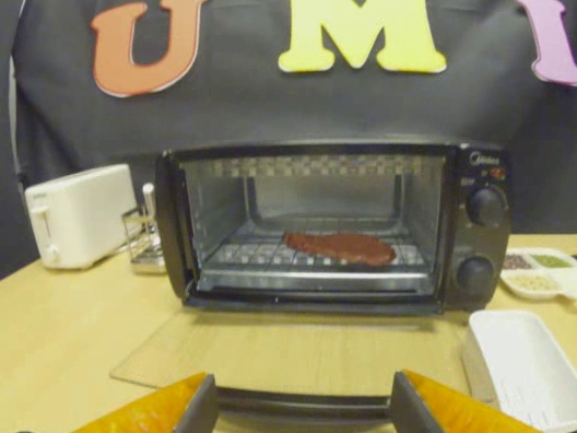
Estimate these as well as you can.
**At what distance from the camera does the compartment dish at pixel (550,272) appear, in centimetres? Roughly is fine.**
Approx. 38 centimetres

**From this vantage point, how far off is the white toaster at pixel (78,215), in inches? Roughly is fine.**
Approx. 19 inches

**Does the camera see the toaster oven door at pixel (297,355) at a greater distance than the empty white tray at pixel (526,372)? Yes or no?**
Yes

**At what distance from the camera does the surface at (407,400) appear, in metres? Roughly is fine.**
Approx. 0.11 metres

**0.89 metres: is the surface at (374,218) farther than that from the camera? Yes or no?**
No

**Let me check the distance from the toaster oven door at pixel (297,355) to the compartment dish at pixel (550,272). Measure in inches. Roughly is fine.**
Approx. 14 inches

